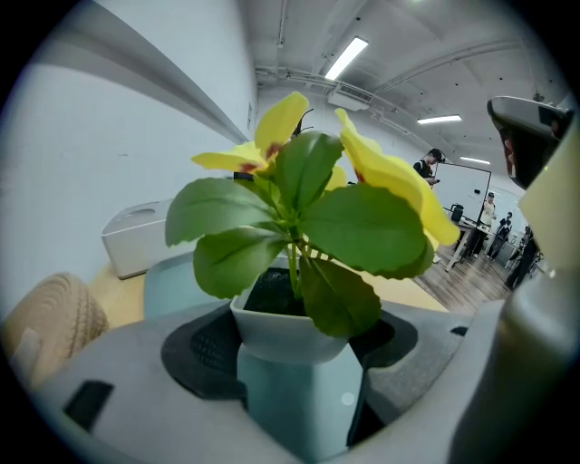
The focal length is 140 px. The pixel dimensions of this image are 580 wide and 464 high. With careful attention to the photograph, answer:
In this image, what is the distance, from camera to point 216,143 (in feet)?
4.68

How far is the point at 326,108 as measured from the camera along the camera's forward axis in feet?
9.68

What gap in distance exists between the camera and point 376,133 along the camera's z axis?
337.2cm

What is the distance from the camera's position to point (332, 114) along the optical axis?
9.990 feet

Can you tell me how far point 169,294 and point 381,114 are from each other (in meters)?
4.94

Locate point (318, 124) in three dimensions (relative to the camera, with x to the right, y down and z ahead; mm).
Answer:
(747, -2906, 3170)

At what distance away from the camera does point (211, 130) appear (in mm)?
1224

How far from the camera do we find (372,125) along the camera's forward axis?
324.4cm

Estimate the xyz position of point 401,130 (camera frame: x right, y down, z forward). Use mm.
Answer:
(3488, -3183, 3032)

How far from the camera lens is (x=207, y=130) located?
1.13 metres

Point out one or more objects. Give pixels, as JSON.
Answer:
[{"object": "potted flower", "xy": [312, 217]}]

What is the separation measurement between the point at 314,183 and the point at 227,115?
6.275ft

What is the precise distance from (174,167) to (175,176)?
6.8cm

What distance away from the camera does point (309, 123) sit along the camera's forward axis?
3143 millimetres
